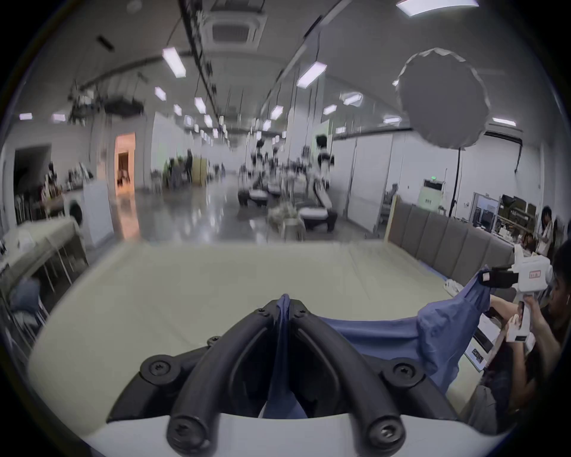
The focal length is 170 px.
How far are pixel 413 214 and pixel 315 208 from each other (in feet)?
5.95

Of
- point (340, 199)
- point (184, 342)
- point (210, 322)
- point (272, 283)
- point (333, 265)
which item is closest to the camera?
point (184, 342)

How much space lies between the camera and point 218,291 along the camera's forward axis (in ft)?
1.86

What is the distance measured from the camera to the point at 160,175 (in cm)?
518.1

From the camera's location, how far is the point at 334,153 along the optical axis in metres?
3.90

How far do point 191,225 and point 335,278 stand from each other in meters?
2.49

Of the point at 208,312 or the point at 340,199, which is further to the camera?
the point at 340,199

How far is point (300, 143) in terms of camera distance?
5635mm

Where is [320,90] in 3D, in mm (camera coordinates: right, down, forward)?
(1308, -5277, 4888)

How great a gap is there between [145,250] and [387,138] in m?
3.35

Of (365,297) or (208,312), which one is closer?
(208,312)

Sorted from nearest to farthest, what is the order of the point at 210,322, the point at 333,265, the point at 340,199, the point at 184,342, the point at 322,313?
1. the point at 184,342
2. the point at 210,322
3. the point at 322,313
4. the point at 333,265
5. the point at 340,199

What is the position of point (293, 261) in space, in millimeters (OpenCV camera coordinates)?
(41, 164, 852)

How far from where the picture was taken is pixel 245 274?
696 mm

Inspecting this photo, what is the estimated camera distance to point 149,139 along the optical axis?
14.591 feet

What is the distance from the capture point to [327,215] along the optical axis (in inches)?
104.45

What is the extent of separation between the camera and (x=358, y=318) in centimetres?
50.5

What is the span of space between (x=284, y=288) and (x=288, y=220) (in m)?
1.00

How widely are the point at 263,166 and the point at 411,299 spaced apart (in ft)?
12.02

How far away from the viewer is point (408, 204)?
1044mm

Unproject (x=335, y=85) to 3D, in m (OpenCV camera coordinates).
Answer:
(2.172, -6.273, 5.418)

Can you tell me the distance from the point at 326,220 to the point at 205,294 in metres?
2.37

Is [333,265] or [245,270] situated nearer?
[245,270]
